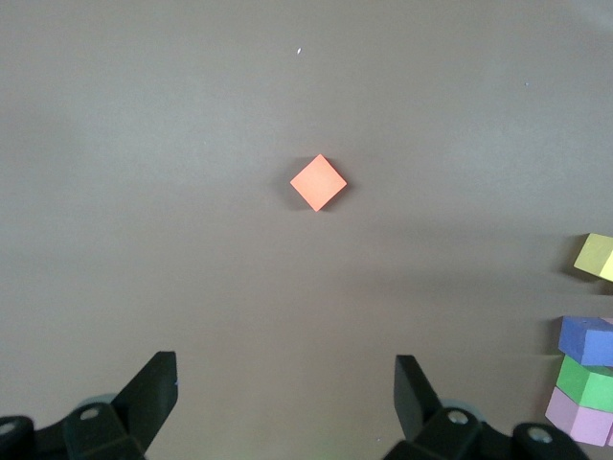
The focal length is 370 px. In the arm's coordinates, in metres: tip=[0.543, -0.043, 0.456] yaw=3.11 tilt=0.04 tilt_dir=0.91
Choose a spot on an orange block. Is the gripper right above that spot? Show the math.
Orange block: at (318, 182)
Going straight down, the gripper lands at: (309, 238)
Offset right in the picture ≈ 0.016 m
Offset up in the picture ≈ 0.092 m
Picture right, in the arm's axes = (cos(yaw), sin(yaw)) = (cos(3.11), sin(3.11)) = (-1.000, 0.032)
Picture up, in the arm's axes = (-sin(yaw), cos(yaw)) = (-0.032, -1.000)
Move = offset right · picture right + offset up · picture up = 0.016 · (-1.000, 0.032) + 0.092 · (-0.032, -1.000) = (-0.019, -0.091) m
Goal = tip + move = (0.543, -0.043) + (-0.019, -0.091) = (0.524, -0.134) m
Length of the move = √((-0.019)² + (-0.091)²) = 0.093 m
Lined up (within 0.02 m)? 0.093 ≥ 0.02, so no
